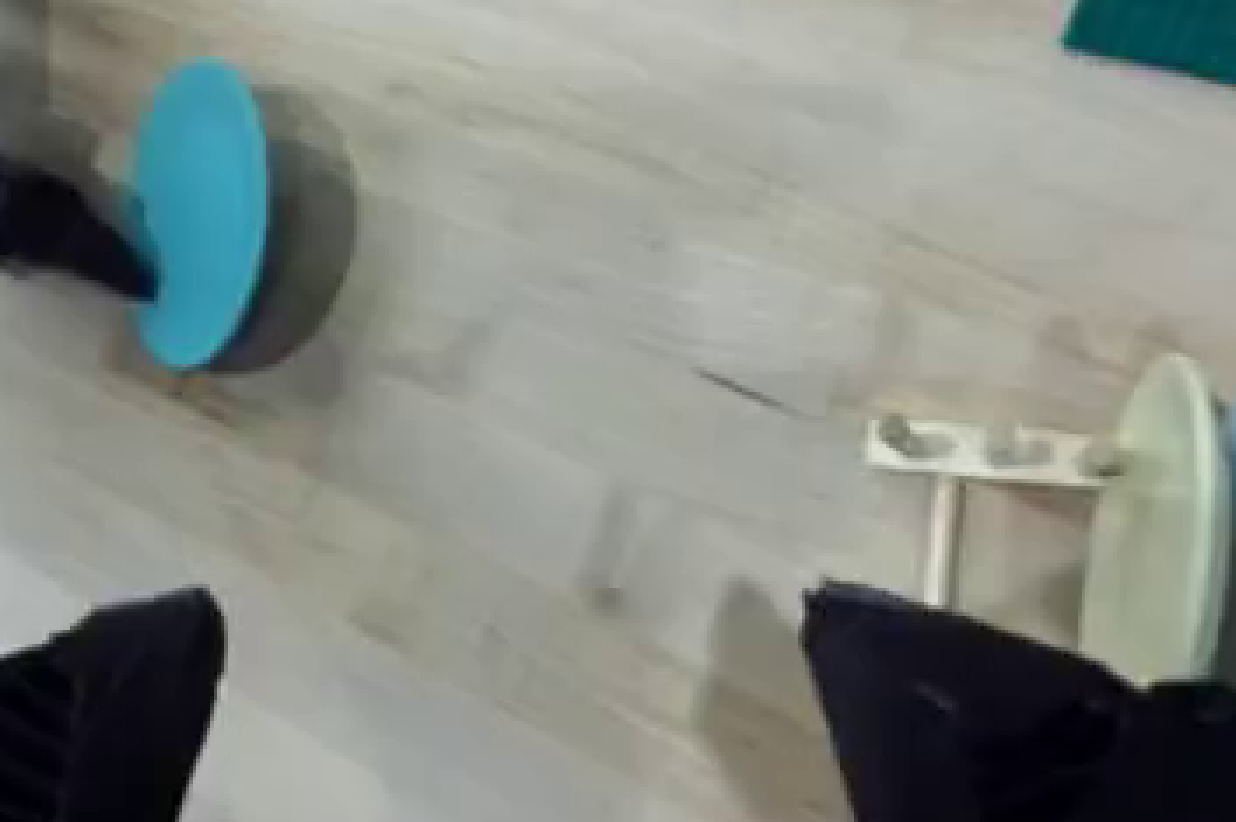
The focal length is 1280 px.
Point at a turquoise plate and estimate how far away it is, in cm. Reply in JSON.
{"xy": [201, 215], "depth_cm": 48.2}
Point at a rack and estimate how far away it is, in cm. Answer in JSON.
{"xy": [982, 452], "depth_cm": 38.2}
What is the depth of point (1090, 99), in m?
0.389
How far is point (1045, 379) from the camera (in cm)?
39.0
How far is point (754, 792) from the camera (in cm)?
41.9
